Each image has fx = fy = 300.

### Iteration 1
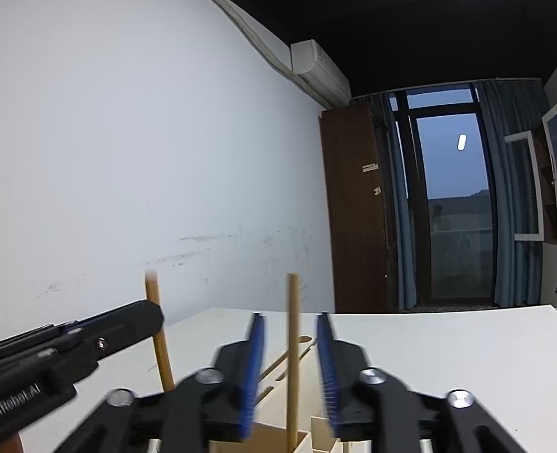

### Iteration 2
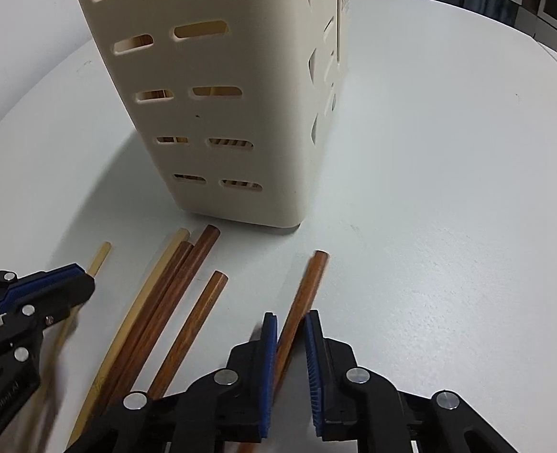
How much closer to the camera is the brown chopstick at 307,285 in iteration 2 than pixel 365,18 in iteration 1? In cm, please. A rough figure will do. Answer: 176
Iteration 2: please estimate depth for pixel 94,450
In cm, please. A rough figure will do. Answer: 5
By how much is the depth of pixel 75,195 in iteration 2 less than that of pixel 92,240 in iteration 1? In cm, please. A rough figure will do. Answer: 51
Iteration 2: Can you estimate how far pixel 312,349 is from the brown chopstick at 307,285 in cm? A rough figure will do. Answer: 5
